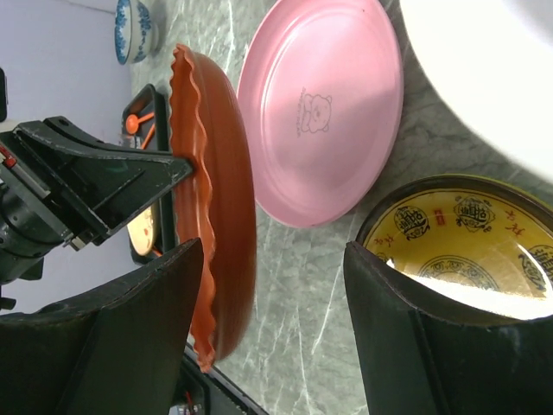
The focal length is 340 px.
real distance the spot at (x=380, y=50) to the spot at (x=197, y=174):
16 cm
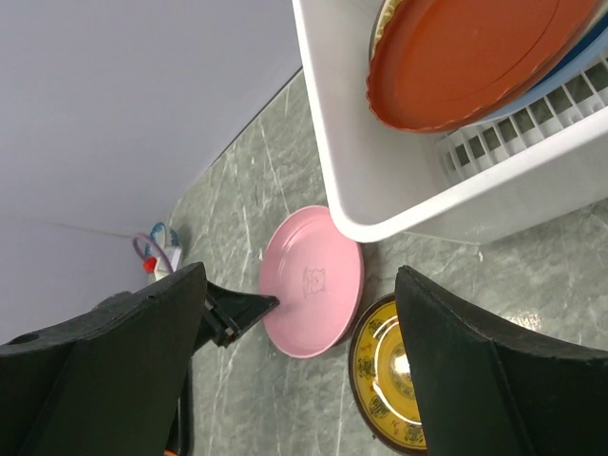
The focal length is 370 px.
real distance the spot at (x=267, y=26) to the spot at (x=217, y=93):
16 cm
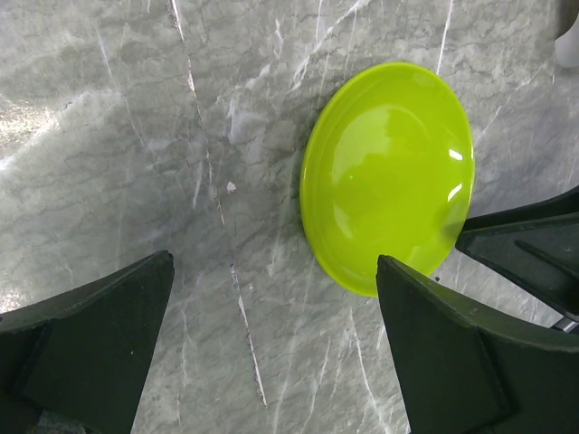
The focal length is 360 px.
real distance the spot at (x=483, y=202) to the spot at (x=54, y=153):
31 cm
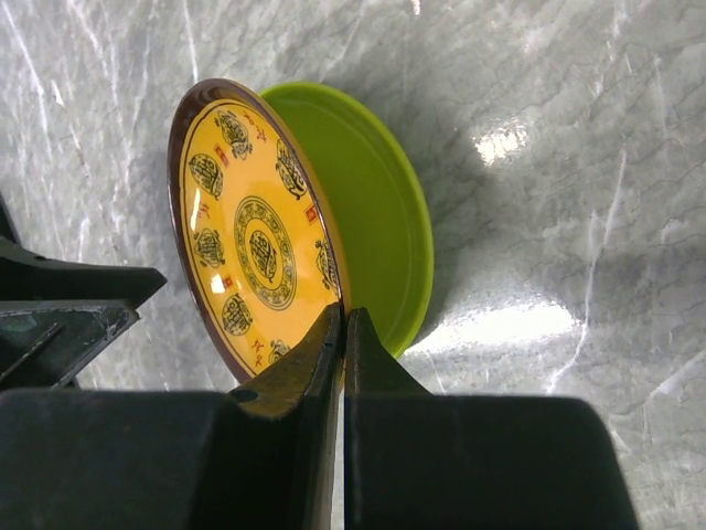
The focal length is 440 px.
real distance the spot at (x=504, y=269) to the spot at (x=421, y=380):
7 cm
